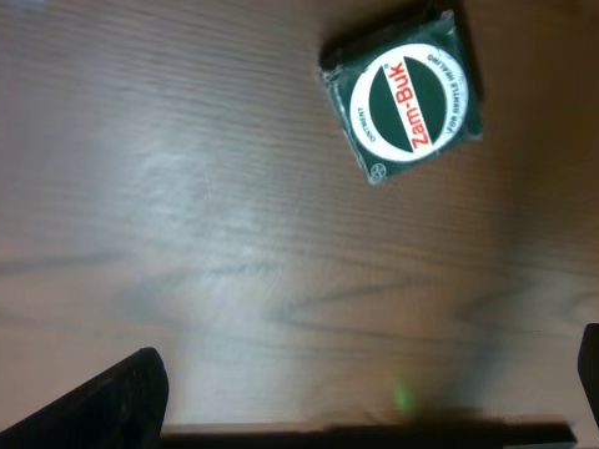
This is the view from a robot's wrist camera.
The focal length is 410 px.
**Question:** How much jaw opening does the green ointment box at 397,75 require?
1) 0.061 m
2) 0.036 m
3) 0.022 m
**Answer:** 1)

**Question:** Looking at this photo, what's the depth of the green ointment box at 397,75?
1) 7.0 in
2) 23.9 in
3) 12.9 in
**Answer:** 1)

